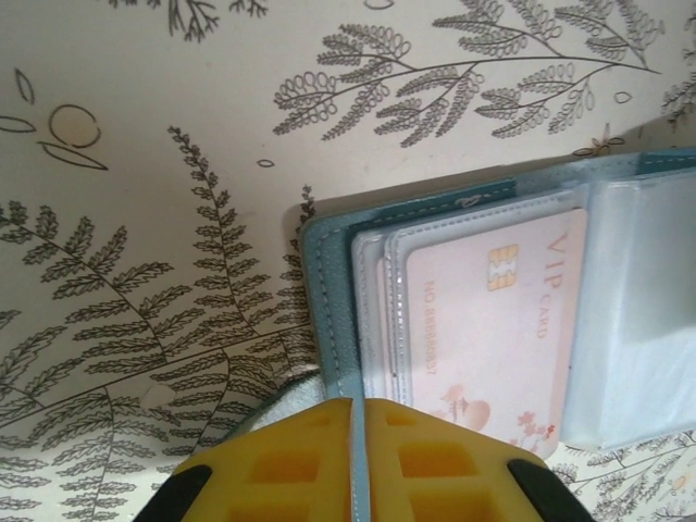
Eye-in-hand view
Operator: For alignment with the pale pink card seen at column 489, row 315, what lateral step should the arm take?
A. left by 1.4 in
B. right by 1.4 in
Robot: B
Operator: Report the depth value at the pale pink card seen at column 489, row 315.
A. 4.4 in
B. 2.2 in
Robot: A
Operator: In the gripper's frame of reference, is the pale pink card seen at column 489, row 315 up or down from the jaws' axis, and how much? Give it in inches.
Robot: Up by 0.4 in.
